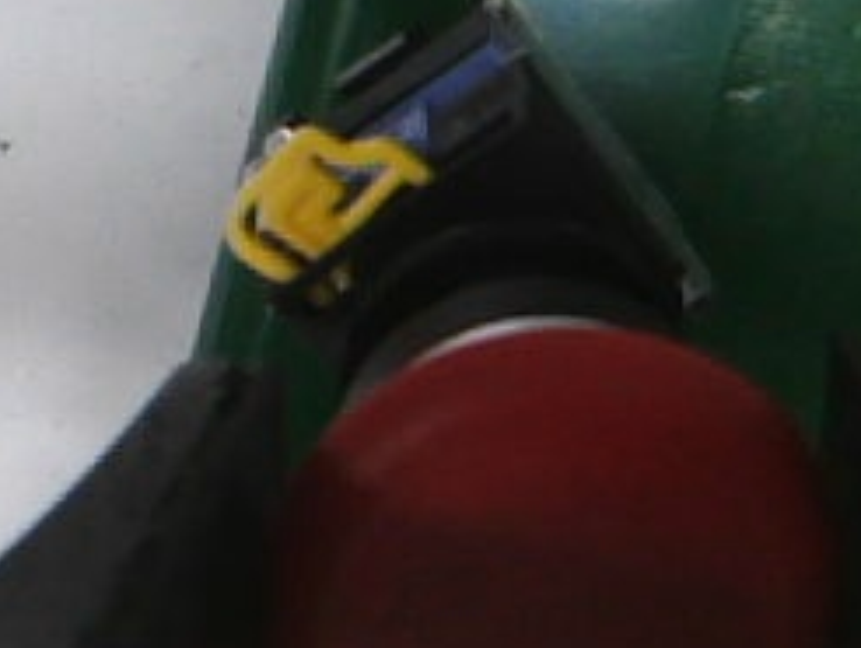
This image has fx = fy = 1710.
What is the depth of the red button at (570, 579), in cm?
11.9
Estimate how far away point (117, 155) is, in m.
0.265
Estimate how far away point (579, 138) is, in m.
0.147
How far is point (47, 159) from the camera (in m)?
0.264
